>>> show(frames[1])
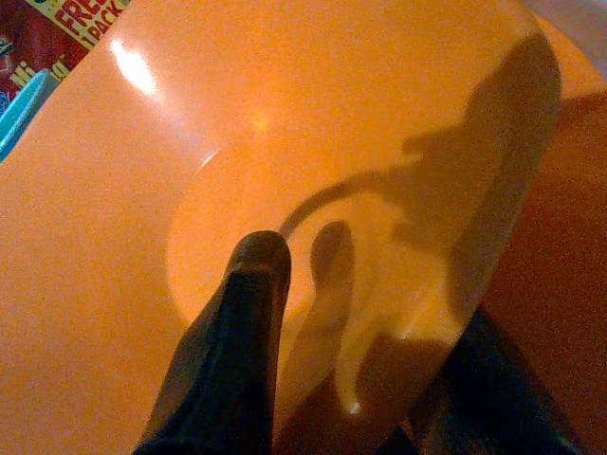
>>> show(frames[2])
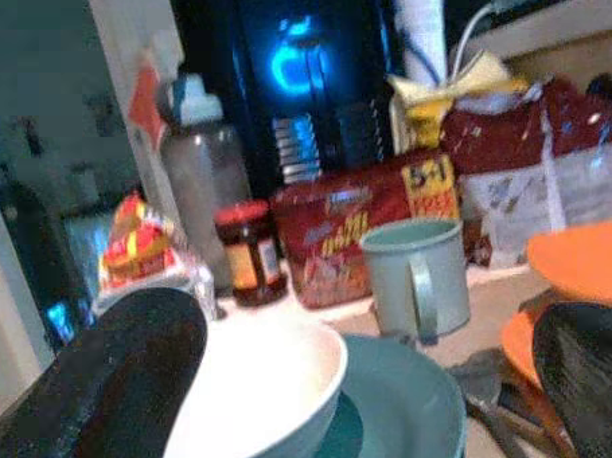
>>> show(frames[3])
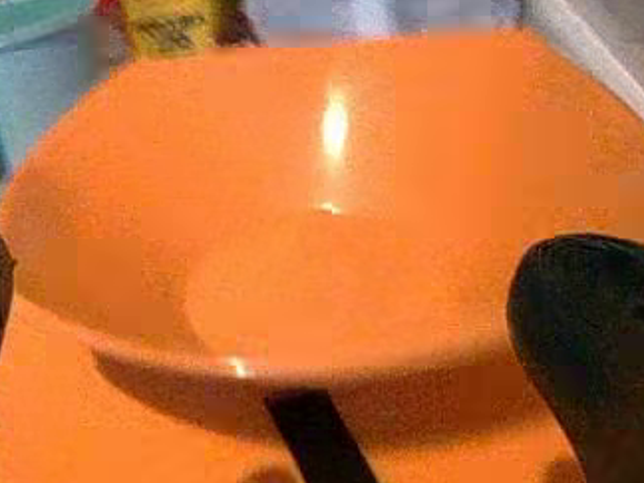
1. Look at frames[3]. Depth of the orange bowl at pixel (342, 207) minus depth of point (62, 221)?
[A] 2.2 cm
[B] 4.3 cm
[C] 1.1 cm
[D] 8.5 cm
[B] 4.3 cm
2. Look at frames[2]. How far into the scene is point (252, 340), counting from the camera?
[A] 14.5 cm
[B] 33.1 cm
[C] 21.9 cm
[B] 33.1 cm
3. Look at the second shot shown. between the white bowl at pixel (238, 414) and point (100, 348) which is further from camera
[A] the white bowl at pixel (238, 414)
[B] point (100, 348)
[A] the white bowl at pixel (238, 414)
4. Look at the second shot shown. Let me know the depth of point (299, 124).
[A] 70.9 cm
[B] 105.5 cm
[A] 70.9 cm
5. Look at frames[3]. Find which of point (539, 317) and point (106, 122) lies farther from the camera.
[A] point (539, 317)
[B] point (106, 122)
[B] point (106, 122)
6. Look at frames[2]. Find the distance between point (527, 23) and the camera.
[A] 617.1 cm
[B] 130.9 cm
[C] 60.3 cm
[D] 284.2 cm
[C] 60.3 cm
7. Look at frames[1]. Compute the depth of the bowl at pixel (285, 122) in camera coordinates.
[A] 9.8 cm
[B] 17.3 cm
[B] 17.3 cm
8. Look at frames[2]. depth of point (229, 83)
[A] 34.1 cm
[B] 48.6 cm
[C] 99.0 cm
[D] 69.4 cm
[D] 69.4 cm
